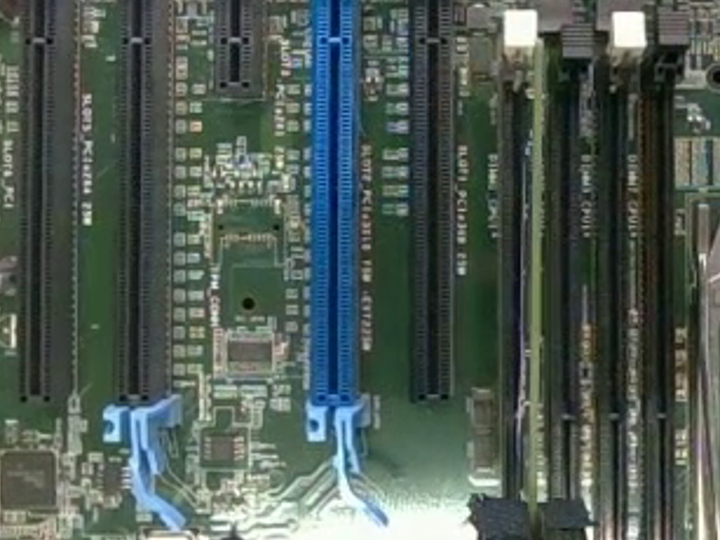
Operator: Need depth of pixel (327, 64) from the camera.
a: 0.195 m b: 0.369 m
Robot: a: 0.195 m
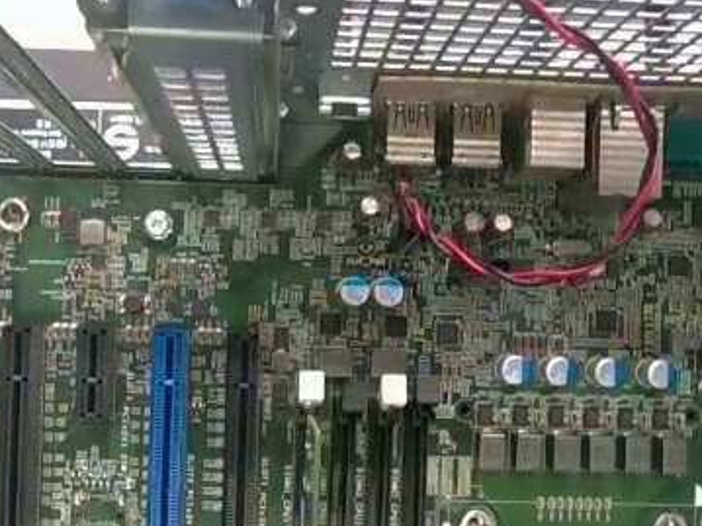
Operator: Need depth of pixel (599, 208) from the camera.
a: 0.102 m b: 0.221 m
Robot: b: 0.221 m
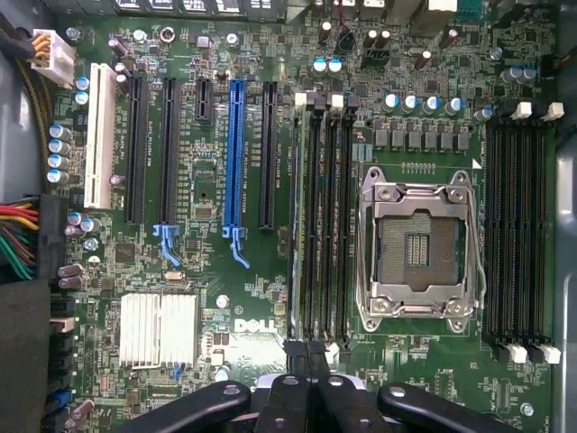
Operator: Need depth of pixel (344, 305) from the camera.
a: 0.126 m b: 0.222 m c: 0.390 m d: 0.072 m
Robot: b: 0.222 m
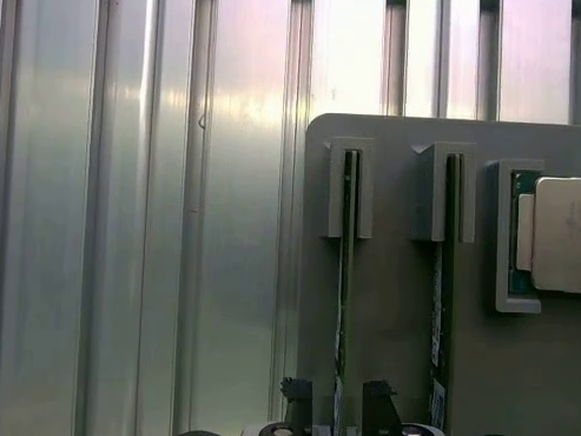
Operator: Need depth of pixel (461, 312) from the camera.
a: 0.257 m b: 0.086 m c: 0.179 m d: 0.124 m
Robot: c: 0.179 m
